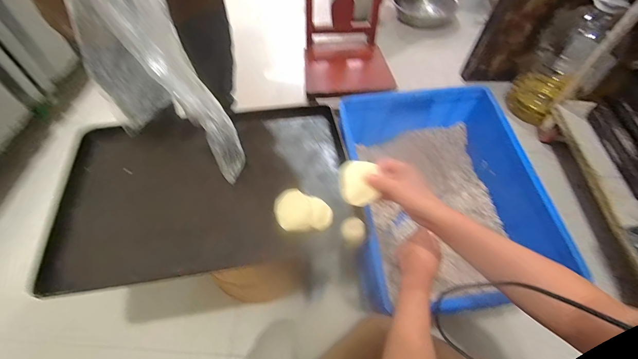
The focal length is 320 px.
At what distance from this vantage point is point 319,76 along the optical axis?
1174mm

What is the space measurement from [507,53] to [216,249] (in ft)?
4.612

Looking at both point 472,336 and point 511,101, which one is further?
point 511,101

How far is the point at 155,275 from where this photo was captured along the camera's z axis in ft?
1.968

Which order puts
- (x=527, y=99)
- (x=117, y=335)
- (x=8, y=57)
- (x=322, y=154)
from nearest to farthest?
(x=322, y=154) → (x=117, y=335) → (x=8, y=57) → (x=527, y=99)

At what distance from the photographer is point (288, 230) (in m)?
0.618

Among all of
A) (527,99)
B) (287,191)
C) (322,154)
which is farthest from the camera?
(527,99)

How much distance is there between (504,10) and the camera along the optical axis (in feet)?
4.111

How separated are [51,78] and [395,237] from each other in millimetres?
1318

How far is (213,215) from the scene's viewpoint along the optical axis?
0.692 meters

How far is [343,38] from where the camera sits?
3.853 ft

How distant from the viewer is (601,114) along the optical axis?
1100mm

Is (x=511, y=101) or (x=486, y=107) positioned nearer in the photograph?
(x=486, y=107)

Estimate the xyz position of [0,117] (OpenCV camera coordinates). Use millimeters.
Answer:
(-1144, -223, 1142)

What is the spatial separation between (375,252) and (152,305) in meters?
0.643

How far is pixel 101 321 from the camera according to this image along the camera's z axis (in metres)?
0.877

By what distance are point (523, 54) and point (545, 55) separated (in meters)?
0.117

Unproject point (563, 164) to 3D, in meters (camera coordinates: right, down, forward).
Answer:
(0.928, -0.058, 1.207)

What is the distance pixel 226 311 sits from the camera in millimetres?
877

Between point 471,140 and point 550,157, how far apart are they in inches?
23.91

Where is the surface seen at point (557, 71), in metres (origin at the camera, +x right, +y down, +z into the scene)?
(0.932, -0.420, 1.239)

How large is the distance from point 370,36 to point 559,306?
41.15 inches

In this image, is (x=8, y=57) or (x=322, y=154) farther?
(x=8, y=57)
